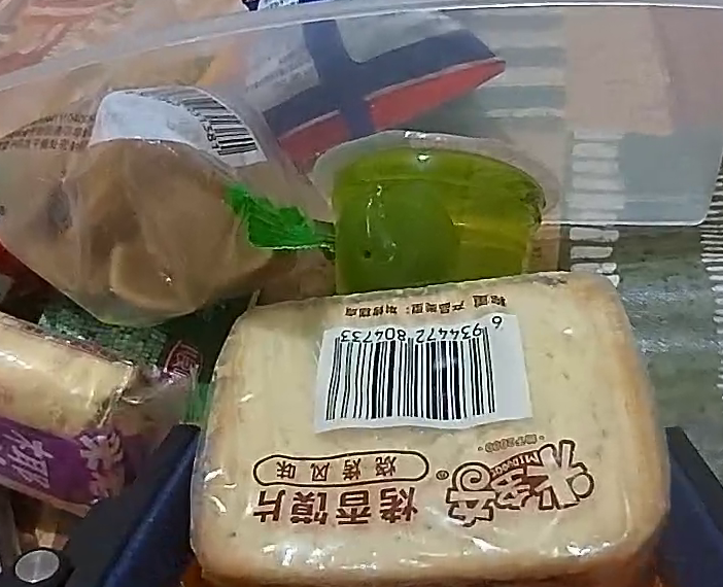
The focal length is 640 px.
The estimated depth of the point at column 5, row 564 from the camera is 120 millimeters.
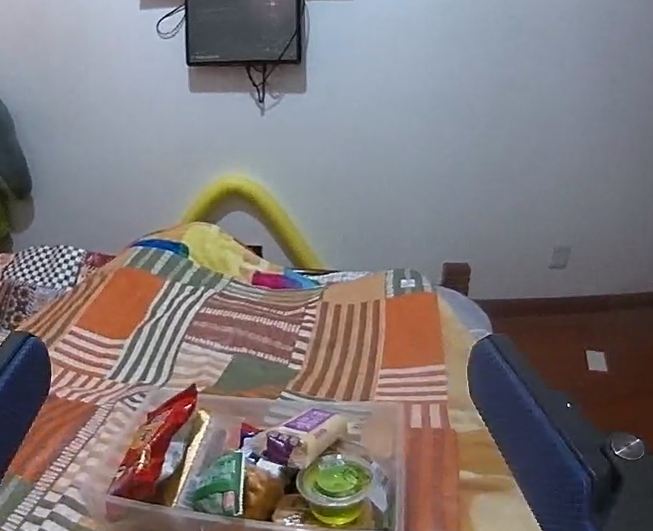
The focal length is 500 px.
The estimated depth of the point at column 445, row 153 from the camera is 1714 millimeters.
